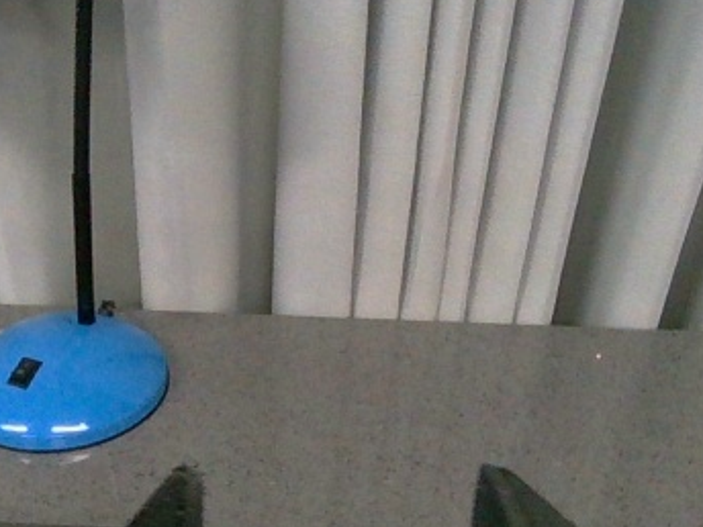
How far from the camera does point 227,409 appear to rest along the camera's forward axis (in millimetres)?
517

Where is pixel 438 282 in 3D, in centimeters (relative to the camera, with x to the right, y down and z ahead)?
(6.3, 1.5, 62.0)

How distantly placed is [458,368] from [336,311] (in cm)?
10.6

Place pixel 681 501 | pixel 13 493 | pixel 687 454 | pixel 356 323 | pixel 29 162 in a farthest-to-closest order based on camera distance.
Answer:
pixel 356 323 → pixel 29 162 → pixel 687 454 → pixel 681 501 → pixel 13 493

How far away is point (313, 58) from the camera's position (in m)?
0.526

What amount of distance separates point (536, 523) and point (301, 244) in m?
0.515

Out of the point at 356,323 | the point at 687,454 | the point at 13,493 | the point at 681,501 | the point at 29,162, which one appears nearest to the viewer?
the point at 13,493

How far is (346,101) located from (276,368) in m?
0.186

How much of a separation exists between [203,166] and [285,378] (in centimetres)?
15.8

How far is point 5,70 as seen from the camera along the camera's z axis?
0.527 m

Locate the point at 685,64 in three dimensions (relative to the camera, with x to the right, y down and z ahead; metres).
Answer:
(0.211, -0.127, 0.552)

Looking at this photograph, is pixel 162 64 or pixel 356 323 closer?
pixel 162 64

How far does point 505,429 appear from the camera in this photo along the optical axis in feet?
1.709

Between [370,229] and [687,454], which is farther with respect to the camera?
[370,229]

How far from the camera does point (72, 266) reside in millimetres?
617

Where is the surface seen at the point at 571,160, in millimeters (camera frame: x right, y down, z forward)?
(145, -69, 570)

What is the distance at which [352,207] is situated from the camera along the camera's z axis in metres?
0.581

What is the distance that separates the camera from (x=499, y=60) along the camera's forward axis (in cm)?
53.1

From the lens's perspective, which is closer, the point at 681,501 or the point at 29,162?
the point at 681,501

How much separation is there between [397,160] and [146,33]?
18.5cm

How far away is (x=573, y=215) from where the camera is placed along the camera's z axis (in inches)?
23.67

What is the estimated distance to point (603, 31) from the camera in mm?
524

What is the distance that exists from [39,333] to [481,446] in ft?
0.977
